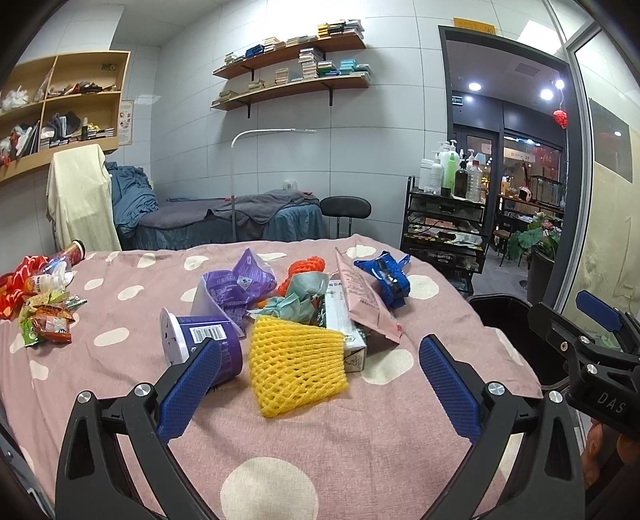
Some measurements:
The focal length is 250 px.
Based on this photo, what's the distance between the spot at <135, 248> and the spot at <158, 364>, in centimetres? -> I get 187.3 cm.
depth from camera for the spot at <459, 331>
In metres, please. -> It's about 0.264 m away.
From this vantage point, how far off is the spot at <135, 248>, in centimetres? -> Somewhere near 155.4 cm.
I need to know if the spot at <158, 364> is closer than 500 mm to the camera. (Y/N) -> Y
